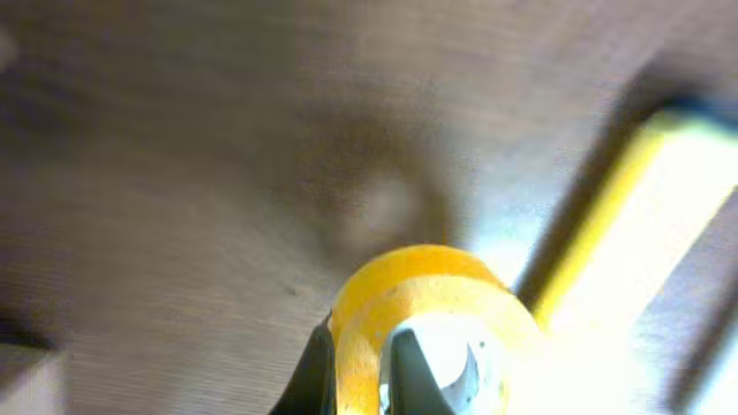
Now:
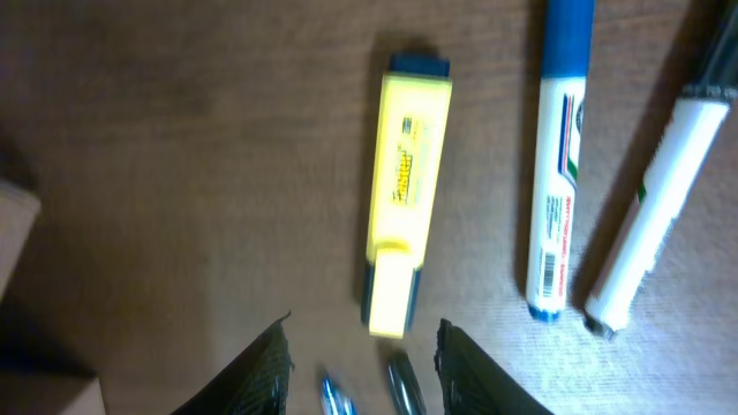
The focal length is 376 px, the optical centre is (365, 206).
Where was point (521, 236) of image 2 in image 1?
[704, 342]
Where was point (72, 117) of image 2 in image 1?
[143, 39]
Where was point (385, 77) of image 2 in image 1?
[673, 117]
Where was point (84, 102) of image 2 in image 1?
[173, 21]
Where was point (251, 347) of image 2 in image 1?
on the gripper
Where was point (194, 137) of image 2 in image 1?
[333, 121]
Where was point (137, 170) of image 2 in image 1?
[226, 146]
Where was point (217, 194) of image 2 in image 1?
[338, 208]
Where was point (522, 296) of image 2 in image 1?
[672, 408]
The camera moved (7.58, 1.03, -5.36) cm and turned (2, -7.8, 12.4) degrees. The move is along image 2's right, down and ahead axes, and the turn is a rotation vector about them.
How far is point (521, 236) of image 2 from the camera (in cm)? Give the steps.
Match in image 1: (704, 342)
Lens distortion: small
Without the rotation = (704, 342) rotated by (-2, 7.8, -12.4) degrees = (843, 284)
Shift in x = 843 - 521 = 322 px
Pixels from centre = 843 - 365 = 478 px
Depth = (focal length · move right - pixels from centre · move ahead) / shift = (376 · 7.58 - 478 · (-5.36)) / 322 = (2850.08 - (-2562.08)) / 322 = 5412.16 / 322 = 16.8 cm
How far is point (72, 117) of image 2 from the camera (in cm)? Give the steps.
Match in image 1: (143, 39)
Lens distortion: small
Without the rotation = (143, 39) rotated by (-2, 7.8, -12.4) degrees = (183, 107)
Shift in x = 183 - 72 = 111 px
Pixels from centre = 183 - 365 = -182 px
Depth = (focal length · move right - pixels from centre · move ahead) / shift = (376 · 7.58 - (-182) · (-5.36)) / 111 = (2850.08 - 975.52) / 111 = 1874.56 / 111 = 16.9 cm
